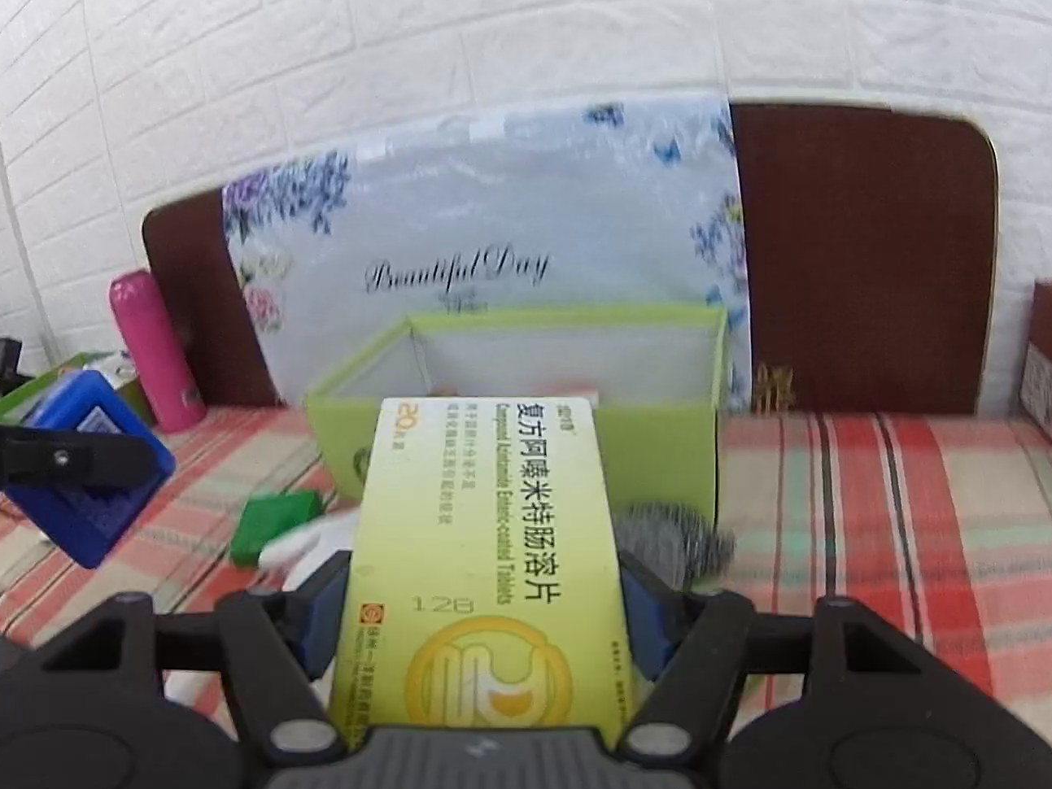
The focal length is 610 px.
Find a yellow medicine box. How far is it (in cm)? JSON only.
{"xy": [485, 602], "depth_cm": 12.4}
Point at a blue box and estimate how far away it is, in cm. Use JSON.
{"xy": [82, 521], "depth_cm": 17.1}
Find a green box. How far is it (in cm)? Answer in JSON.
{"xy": [652, 360], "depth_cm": 46.3}
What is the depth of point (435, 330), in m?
0.532
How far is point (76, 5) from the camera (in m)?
0.520
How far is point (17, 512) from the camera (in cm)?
54.1
